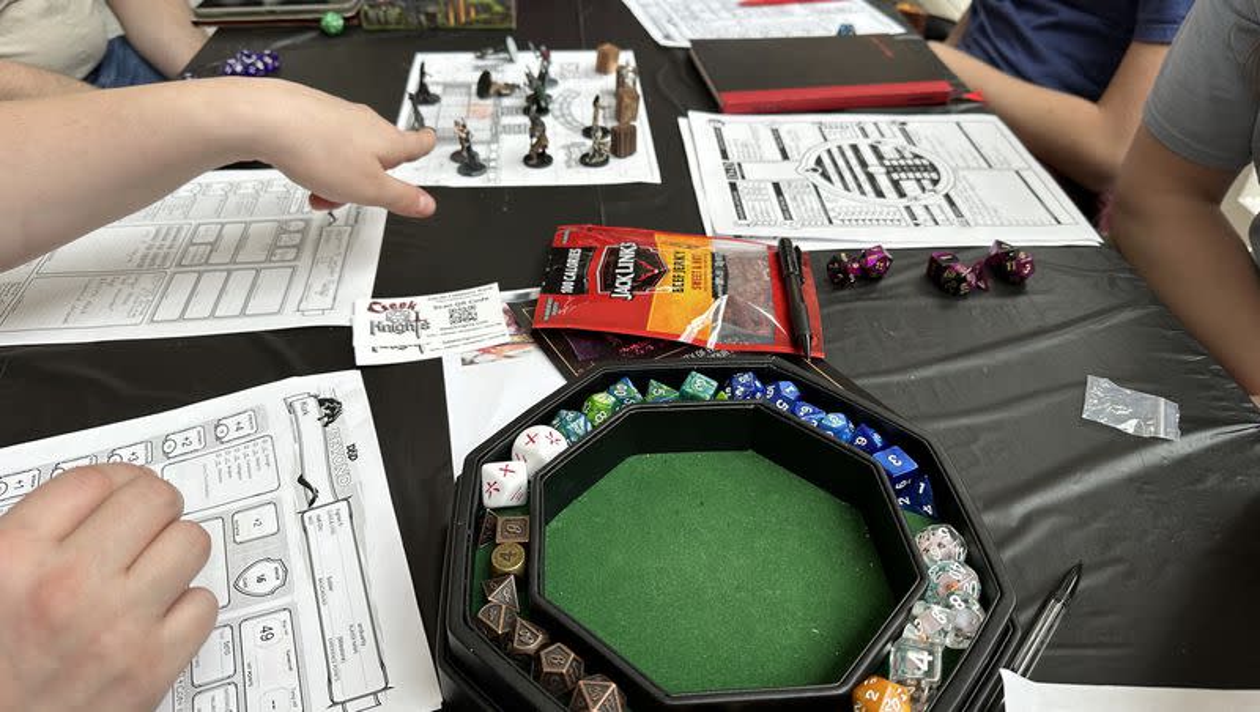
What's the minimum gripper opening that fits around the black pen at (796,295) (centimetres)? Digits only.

1.0

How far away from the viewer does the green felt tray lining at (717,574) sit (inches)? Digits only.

14.9

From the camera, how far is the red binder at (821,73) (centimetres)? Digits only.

76.1

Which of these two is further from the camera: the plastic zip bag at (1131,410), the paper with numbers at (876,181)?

paper with numbers

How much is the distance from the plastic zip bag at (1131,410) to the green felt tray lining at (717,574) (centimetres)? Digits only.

26.2

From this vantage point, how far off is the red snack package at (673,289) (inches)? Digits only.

20.6

